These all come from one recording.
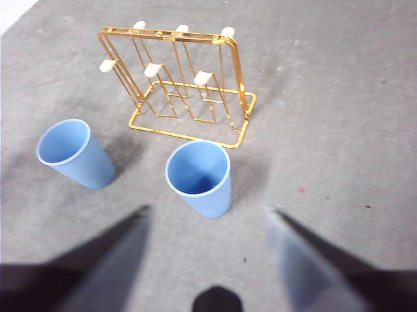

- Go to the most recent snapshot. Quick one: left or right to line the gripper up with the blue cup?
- Left.
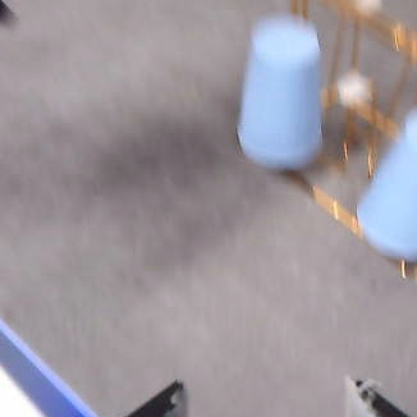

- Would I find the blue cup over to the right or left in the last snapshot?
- Right.
